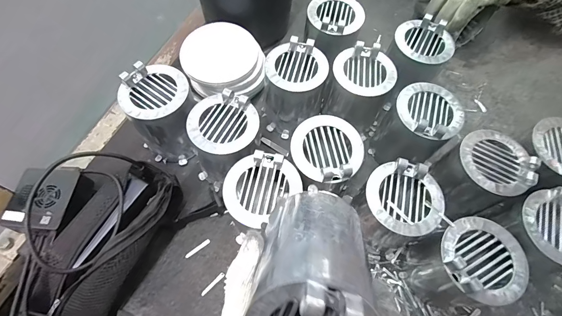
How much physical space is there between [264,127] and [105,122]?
0.849 ft

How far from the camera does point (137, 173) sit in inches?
15.95

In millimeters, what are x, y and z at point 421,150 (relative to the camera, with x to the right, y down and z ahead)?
(193, -10, 424)

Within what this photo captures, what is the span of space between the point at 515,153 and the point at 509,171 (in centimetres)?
2.5

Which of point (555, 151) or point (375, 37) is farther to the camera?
point (375, 37)

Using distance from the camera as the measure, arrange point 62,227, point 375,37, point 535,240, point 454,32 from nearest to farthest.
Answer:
point 535,240 < point 62,227 < point 454,32 < point 375,37

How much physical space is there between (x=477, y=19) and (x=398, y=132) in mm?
359

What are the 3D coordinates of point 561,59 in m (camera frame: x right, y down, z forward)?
(0.558, -0.196, 0.614)

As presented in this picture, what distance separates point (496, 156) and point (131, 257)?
1.493ft

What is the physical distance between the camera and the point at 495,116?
54.2cm

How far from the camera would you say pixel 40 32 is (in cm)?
77.4

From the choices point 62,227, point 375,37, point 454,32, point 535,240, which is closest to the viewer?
point 535,240

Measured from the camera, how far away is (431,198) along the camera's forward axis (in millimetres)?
349

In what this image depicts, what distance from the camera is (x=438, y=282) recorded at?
386 mm

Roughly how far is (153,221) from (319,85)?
0.27m

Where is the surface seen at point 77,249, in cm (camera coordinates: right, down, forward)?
(-23.6, 10.6, 35.9)

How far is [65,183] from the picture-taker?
39.1 cm

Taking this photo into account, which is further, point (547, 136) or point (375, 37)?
point (375, 37)

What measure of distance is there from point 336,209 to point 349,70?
0.25 meters

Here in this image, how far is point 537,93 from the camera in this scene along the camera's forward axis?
57.3 cm

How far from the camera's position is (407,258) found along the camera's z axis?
16.41 inches

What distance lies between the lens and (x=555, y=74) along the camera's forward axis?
0.60 m

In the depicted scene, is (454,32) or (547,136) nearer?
(547,136)
